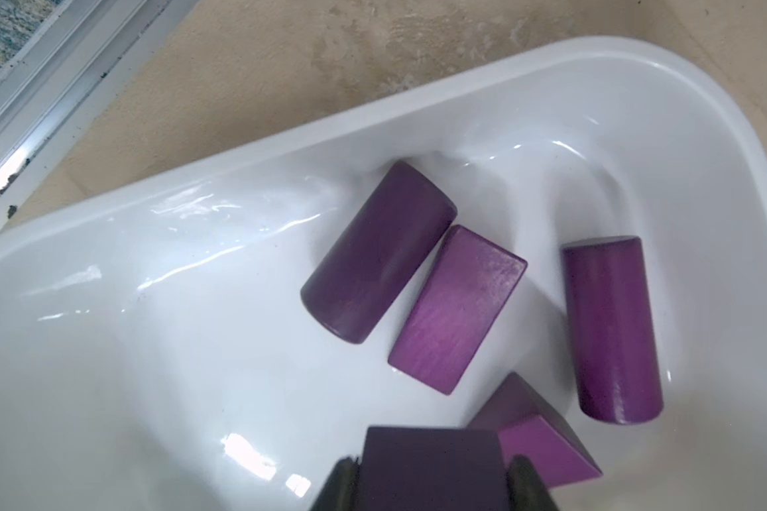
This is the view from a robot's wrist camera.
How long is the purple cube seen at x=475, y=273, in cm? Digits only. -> 6.0
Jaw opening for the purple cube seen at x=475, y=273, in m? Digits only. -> 0.029
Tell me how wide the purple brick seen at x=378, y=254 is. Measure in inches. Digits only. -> 1.1
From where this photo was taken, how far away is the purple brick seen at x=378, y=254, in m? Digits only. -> 0.153
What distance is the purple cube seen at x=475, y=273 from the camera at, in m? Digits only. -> 0.161
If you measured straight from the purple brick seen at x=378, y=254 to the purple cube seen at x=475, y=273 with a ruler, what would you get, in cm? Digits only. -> 3.6
